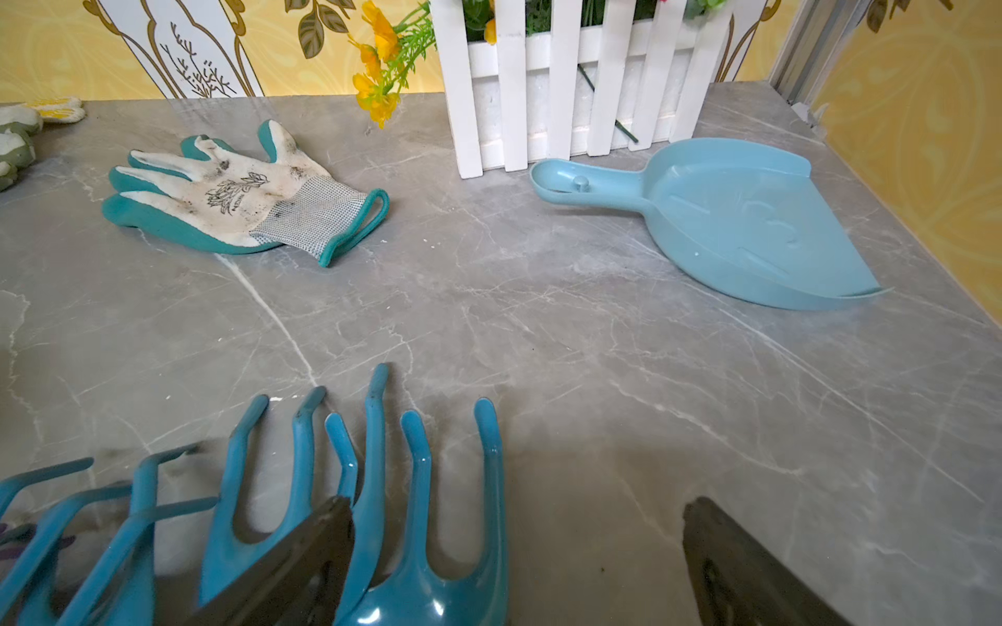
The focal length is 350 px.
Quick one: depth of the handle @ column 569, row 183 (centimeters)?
23.1
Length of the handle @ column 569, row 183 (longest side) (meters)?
0.073
